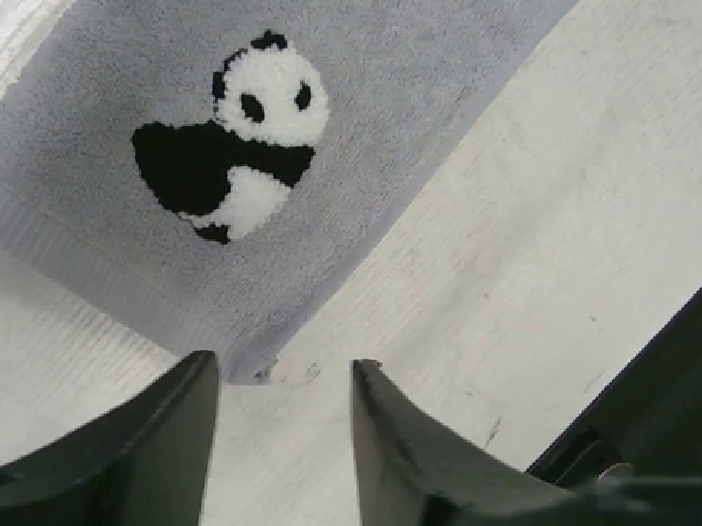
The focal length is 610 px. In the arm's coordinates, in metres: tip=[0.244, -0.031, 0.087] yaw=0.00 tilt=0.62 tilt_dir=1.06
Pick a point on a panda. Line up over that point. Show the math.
Panda: at (233, 134)
Where the gripper would land: (221, 277)
Offset right in the image ≈ 0.007 m
Offset up in the image ≈ 0.050 m
Image right, in the arm's axes = (cos(yaw), sin(yaw)) = (cos(0.00), sin(0.00)) = (1.000, 0.000)
Image up, in the arm's axes = (-sin(yaw), cos(yaw)) = (0.000, 1.000)
Move = offset right × image right + offset up × image up = 0.007 × (1.000, 0.000) + 0.050 × (0.000, 1.000) = (0.007, 0.050) m
Target = tip + move = (0.244, -0.031) + (0.007, 0.050) = (0.251, 0.019) m
Distance to move = √(0.007² + 0.050²) = 0.050 m
Lined up already (within 0.02 m)? 0.050 ≥ 0.02, so no
